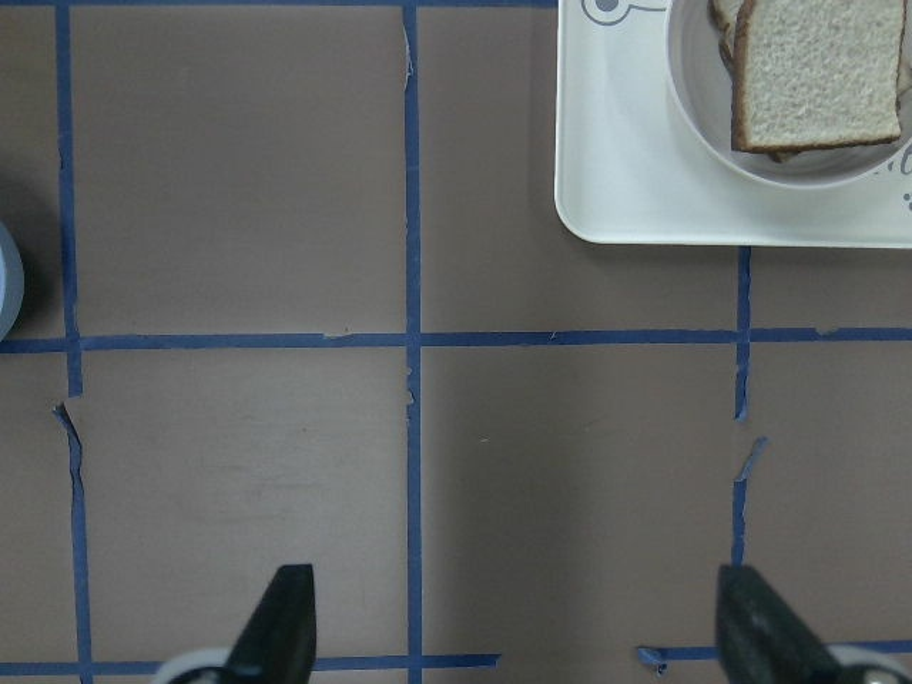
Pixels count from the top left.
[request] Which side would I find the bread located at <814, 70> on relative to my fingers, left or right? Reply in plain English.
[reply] Looks like right.
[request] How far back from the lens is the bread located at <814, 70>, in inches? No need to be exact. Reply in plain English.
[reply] Roughly 17 inches.
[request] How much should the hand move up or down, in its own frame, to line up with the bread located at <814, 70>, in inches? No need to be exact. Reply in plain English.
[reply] I'd say 8 inches up.
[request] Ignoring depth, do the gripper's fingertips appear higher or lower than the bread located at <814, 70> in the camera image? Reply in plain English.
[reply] The gripper's fingertips are lower in the camera image.
